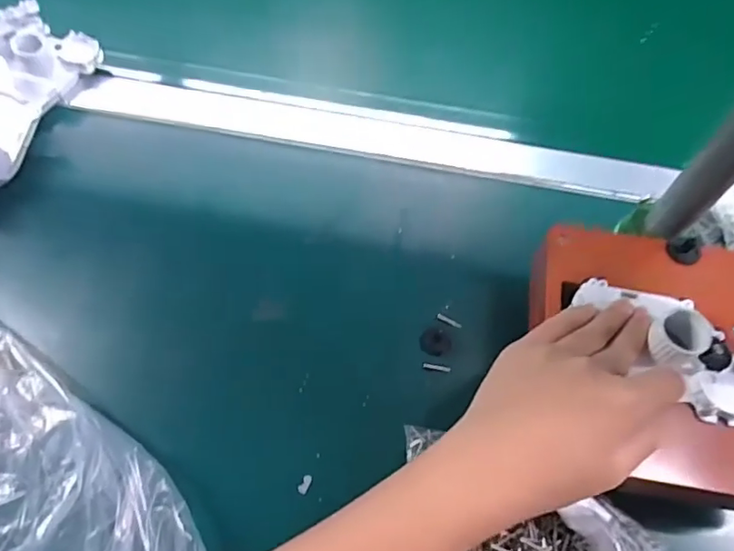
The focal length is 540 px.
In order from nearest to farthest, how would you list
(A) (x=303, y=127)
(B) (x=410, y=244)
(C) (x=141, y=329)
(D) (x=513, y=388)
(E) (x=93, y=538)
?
1. (D) (x=513, y=388)
2. (E) (x=93, y=538)
3. (C) (x=141, y=329)
4. (B) (x=410, y=244)
5. (A) (x=303, y=127)

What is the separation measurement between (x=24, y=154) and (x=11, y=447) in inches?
9.30

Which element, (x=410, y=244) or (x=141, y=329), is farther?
(x=410, y=244)

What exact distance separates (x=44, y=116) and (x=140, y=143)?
0.096m

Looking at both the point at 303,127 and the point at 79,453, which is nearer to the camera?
the point at 79,453

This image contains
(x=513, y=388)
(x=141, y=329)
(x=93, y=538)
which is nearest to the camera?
(x=513, y=388)

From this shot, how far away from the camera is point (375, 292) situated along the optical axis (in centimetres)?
40.8

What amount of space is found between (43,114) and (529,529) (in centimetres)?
49.3

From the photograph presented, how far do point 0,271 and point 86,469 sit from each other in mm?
171

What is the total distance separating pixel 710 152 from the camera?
1.000ft

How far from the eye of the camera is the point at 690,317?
29.7 centimetres

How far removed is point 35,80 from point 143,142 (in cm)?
11.8

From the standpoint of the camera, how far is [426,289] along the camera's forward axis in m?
0.411

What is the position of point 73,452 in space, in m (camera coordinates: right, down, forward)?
(-0.184, 0.111, 0.343)

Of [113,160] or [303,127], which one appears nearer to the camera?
[113,160]

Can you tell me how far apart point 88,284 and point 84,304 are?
18mm

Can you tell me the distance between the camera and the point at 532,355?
0.892ft

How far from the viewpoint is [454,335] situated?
39.1 centimetres

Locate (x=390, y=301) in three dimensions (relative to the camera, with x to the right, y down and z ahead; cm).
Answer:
(1.8, 2.0, 40.5)

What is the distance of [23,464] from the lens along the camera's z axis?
0.345 m

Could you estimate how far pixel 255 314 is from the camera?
0.397 metres

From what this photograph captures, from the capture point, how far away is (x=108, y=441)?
34.1 centimetres

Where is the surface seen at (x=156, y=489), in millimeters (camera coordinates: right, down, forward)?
(-124, 127, 323)
